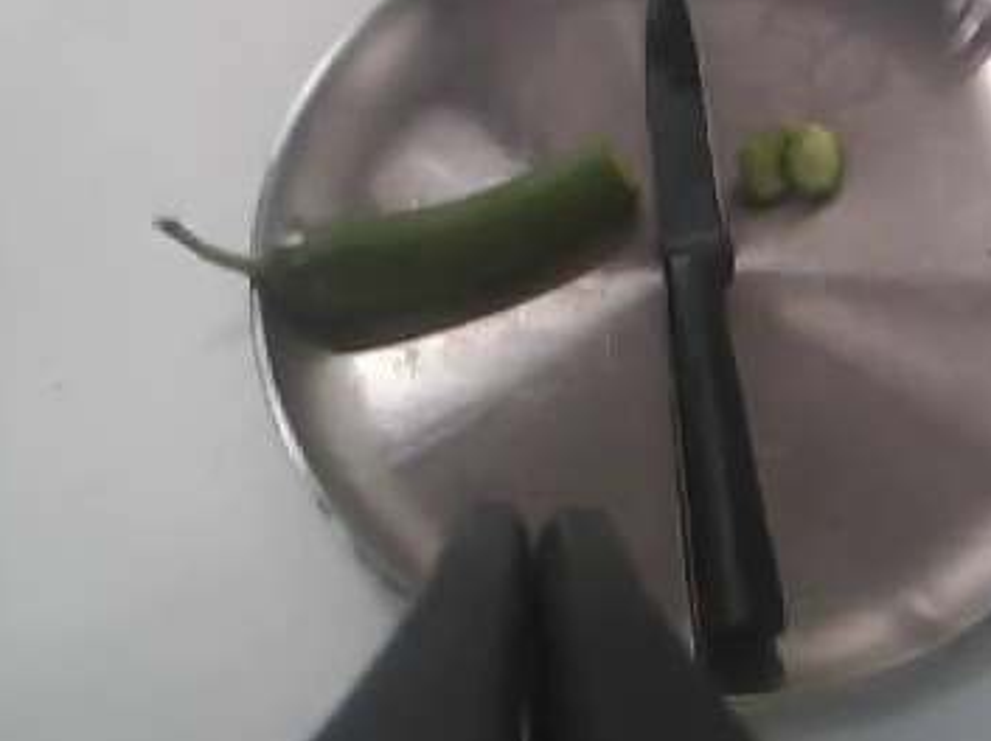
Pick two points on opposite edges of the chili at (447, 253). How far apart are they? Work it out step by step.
True size ≈ 12.0 cm
Endpoints: (254, 286), (638, 221)
Size in pixels = √((638 - 254)² + (286 - 221)²) = 389 px
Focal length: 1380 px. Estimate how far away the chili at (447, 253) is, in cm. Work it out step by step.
Distance = focal length · true size / size in pixels = 1380 · 12.0 / 389 = 42.6 cm
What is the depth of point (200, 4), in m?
0.502
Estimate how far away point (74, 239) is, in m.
0.458
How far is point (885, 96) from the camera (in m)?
0.446
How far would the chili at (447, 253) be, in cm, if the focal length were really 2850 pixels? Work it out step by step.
Distance = focal length · true size / size in pixels = 2850 · 12.0 / 389 = 87.9 cm
